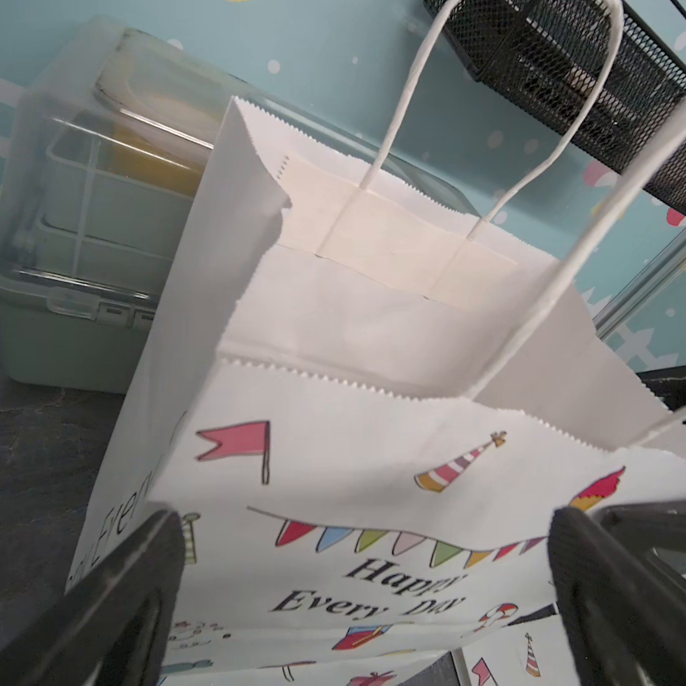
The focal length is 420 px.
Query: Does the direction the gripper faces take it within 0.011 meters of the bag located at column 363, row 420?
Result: no
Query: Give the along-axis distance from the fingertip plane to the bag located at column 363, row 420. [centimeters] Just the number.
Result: 1.1
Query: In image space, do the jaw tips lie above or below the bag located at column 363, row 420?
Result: below
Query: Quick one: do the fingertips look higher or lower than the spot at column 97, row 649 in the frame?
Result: higher
